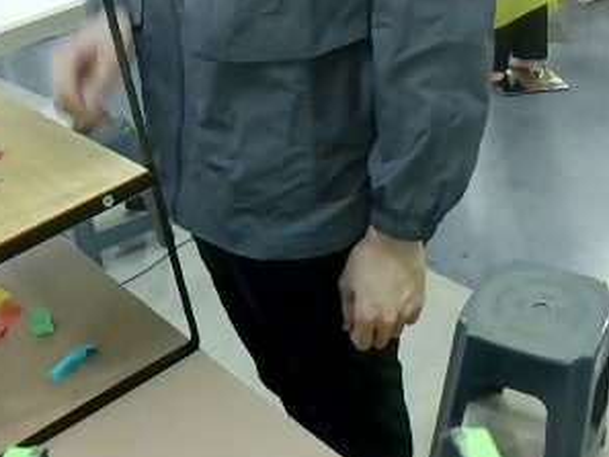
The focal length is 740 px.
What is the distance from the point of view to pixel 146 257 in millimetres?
2381

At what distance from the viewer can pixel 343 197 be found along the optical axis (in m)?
0.689

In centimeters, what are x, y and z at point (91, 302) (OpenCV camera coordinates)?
(-19.5, 6.8, 65.7)

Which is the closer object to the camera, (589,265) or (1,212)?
(1,212)

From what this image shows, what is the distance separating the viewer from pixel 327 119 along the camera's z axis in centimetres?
64.5

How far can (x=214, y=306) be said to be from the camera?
2.114 m

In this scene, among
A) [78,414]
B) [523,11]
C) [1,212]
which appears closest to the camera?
[1,212]

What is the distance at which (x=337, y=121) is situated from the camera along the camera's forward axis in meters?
0.646

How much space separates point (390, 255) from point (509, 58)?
273.2cm

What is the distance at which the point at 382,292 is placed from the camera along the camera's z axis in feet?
2.026

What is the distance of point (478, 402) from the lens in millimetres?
1508

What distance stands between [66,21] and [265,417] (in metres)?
1.588

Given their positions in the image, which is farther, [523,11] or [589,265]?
[523,11]

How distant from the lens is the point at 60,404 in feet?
1.775

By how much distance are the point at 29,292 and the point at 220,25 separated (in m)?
0.315

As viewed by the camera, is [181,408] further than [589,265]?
No

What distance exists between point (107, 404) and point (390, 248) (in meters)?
0.263

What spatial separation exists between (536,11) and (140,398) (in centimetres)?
290.0

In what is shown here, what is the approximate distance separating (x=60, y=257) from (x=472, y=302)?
779 millimetres

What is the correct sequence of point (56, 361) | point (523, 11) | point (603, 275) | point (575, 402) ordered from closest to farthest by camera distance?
point (56, 361), point (575, 402), point (603, 275), point (523, 11)

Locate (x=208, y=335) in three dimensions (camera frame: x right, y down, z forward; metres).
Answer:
(-0.261, 0.292, 2.000)

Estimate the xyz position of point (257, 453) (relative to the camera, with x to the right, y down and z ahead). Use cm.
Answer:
(-3.0, 15.2, 48.3)

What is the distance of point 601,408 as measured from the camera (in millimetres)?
1309
